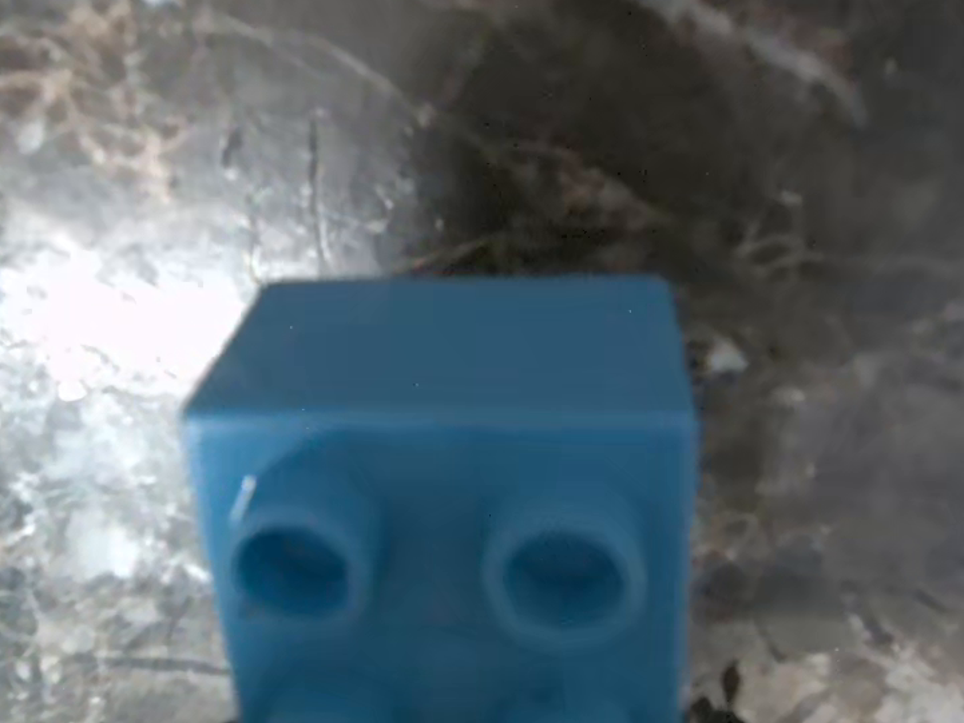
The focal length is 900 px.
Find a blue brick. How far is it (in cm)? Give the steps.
Pixel: (436, 437)
Endpoints: (209, 559), (686, 559)
Span in pixels = 686 − 209 = 477 px
Actual span ≈ 2.9 cm
Depth = focal length × actual span / span in pixels = 900 × 2.9 / 477 = 5.5 cm
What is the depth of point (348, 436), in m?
0.06
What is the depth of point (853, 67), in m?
0.08
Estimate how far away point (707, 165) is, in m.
0.09
